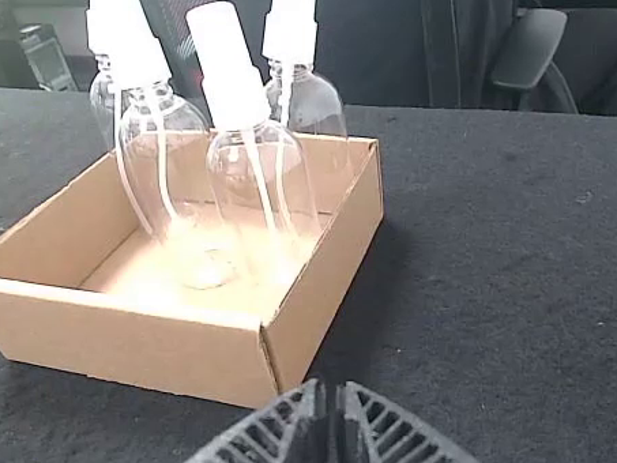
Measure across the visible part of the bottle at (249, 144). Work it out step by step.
Physical size ≈ 3.6 cm
Edges: (207, 159), (288, 132)
Size in pixels = √((288 - 207)² + (159 - 132)²) = 85 px
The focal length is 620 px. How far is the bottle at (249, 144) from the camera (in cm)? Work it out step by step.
Distance from the camera = focal length × physical size / size in pixels = 620 × 3.6 / 85 = 26.3 cm
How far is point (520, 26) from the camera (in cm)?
92.0
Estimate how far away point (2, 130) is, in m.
0.50
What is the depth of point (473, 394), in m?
0.25
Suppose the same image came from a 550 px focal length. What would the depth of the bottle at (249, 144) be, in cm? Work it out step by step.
Distance from the camera = focal length × physical size / size in pixels = 550 × 3.6 / 85 = 23.3 cm
